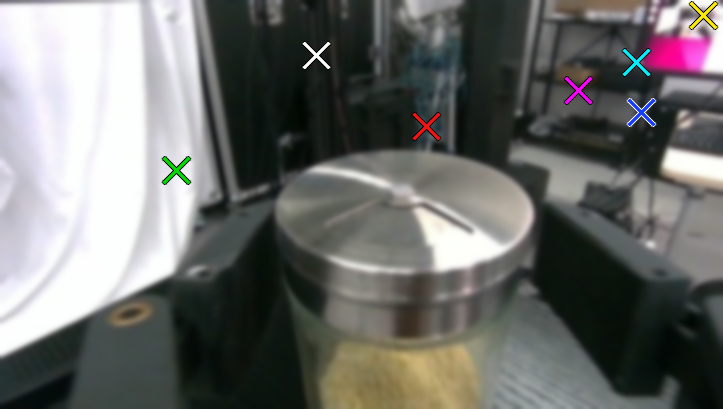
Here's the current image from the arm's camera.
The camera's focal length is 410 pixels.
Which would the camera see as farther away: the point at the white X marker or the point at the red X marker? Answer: point at the red X marker
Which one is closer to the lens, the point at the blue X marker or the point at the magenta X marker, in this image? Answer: point at the blue X marker
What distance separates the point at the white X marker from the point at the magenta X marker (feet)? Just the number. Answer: 7.6
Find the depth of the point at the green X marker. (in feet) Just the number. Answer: 5.2
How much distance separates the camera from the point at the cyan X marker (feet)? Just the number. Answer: 3.8
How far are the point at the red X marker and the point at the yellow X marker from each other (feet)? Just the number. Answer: 4.1
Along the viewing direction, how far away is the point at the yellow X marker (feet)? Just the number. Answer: 3.4
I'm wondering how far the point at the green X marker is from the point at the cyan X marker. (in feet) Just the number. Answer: 5.3
